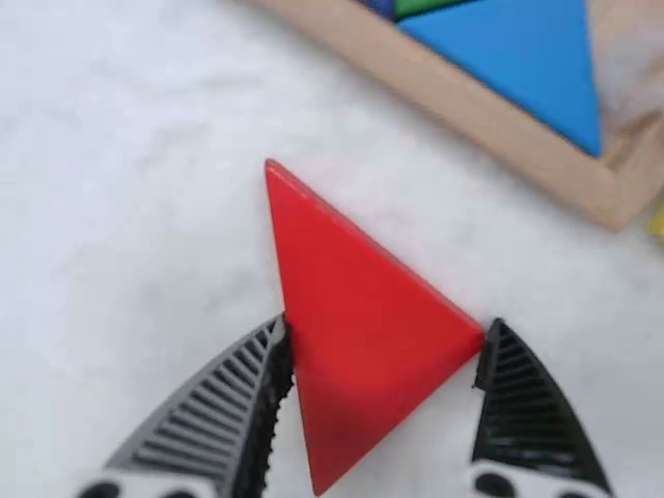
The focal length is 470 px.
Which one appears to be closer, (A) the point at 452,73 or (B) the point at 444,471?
(A) the point at 452,73

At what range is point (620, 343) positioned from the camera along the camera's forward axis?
118 millimetres

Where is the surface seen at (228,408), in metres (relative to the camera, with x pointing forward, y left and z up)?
(0.090, 0.020, -0.030)

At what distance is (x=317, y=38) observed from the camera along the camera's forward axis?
0.095 metres

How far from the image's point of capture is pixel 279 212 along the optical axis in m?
0.108

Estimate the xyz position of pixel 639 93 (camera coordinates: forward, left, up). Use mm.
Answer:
(91, -60, 30)

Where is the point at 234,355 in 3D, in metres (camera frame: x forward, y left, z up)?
(0.104, 0.021, -0.023)

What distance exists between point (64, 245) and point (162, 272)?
0.029 m

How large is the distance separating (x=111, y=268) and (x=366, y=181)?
0.076 metres

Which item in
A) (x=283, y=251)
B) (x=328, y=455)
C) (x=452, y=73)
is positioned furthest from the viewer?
(x=328, y=455)

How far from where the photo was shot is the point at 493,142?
95 mm

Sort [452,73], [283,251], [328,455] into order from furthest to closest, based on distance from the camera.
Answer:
[328,455] → [283,251] → [452,73]

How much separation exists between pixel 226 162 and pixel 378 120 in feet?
0.127

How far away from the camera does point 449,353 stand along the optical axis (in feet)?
0.378

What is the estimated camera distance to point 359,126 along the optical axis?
4.29 inches

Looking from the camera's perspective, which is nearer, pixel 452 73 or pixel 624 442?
pixel 452 73

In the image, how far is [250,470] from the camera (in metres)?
0.084

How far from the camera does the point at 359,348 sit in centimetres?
11.8

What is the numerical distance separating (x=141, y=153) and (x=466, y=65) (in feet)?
0.263

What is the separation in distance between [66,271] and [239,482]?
88mm

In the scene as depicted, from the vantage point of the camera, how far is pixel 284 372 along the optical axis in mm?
113

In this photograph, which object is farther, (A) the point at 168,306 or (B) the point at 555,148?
(A) the point at 168,306

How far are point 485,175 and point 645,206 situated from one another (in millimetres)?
36
